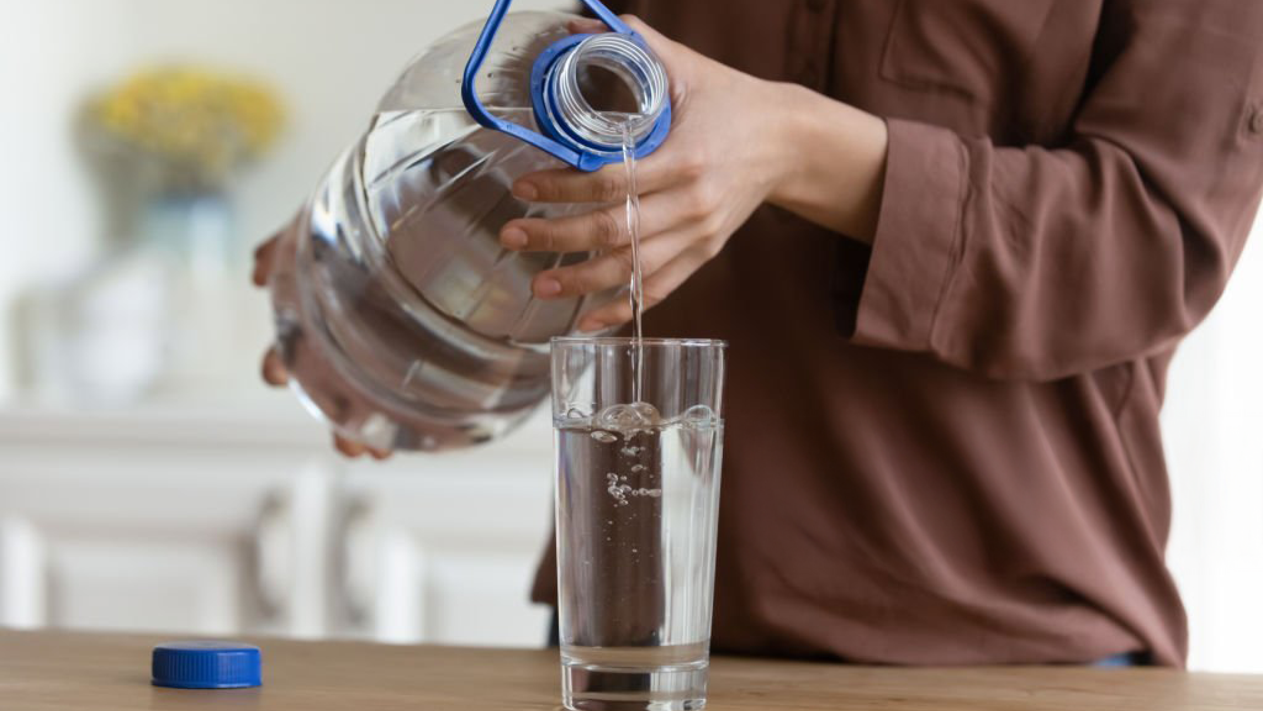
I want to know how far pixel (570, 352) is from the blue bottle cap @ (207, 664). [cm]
The blue bottle cap @ (207, 664) lies at a distance from pixel (570, 352) of about 24.1 cm.

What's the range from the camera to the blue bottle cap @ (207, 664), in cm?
The blue bottle cap @ (207, 664) appears at a camera distance of 112.4 cm.

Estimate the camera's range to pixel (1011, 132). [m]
The z-distance from the camera to pixel (1011, 132) is 1.358 m.

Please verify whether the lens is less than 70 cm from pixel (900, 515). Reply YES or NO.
NO

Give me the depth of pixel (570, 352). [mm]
From the lens, pixel (570, 352) is about 1027 mm away.

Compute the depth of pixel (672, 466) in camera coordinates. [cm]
Looking through the camera, pixel (672, 466) is about 101.9 cm away.

